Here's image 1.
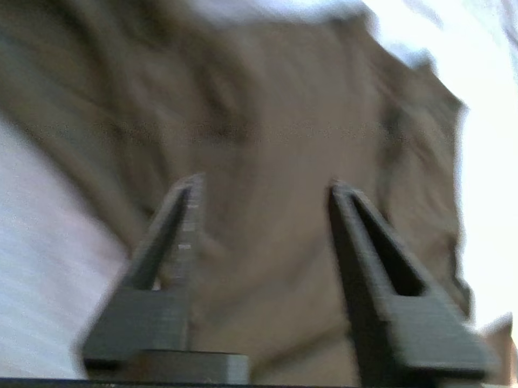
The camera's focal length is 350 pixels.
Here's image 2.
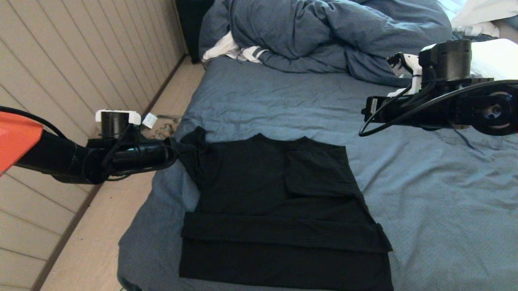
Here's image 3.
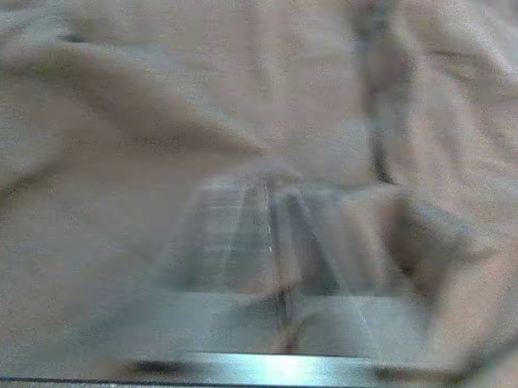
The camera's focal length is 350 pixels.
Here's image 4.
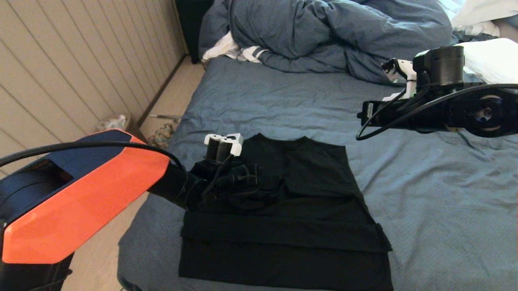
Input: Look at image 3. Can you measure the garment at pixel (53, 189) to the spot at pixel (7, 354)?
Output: Approx. 5.9 cm
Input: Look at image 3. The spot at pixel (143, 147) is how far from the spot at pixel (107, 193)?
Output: Approx. 2.3 cm
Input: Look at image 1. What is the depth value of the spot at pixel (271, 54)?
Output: Approx. 28.4 cm
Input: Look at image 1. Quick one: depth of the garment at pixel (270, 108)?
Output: Approx. 27.8 cm
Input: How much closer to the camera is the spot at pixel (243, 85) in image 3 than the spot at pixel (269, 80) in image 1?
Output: 10.5 cm
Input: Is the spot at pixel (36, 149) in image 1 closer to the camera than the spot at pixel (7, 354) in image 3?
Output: No
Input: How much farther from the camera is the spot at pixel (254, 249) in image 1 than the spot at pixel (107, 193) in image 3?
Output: 13.4 cm
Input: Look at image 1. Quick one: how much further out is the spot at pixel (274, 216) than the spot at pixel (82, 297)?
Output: Approx. 11.4 cm
